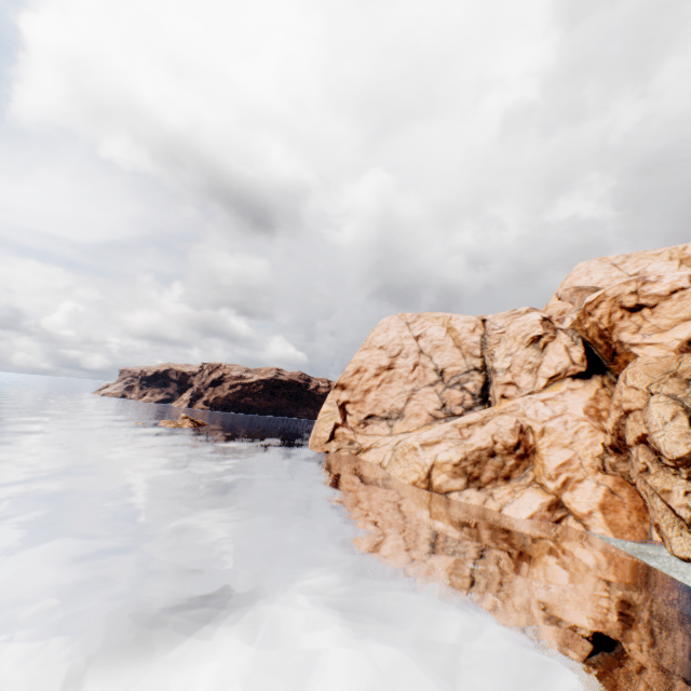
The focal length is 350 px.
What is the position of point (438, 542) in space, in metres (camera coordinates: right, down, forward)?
(6.02, 12.70, 22.27)

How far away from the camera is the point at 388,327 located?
72750 mm

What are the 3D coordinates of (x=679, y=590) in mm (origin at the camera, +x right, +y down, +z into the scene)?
(18331, 13415, 18953)

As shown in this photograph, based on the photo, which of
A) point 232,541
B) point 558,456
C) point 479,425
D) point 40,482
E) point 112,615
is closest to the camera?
point 112,615

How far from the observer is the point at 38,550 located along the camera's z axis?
16.7 meters

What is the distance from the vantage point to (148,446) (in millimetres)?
44000

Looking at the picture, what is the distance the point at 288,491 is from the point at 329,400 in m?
34.2

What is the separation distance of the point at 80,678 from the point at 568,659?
16.2 m

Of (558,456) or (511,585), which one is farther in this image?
(558,456)

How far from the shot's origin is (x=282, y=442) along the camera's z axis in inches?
2299

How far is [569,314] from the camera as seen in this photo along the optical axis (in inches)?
2142

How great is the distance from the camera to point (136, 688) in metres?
9.83

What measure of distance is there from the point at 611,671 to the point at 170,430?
203ft

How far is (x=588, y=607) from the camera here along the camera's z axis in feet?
53.7

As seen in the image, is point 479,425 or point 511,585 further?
point 479,425

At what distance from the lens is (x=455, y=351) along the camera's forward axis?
63.0m

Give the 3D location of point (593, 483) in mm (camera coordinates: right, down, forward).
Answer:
(21538, 11966, 30031)

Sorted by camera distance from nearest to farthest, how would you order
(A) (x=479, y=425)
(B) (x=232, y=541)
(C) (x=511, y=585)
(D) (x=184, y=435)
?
(C) (x=511, y=585) → (B) (x=232, y=541) → (A) (x=479, y=425) → (D) (x=184, y=435)

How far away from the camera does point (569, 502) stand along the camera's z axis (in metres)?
29.2

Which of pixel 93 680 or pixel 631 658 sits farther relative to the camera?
pixel 631 658

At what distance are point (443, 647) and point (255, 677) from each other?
6748mm

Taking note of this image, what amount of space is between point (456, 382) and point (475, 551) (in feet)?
135

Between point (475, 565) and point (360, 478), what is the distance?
19.0 m
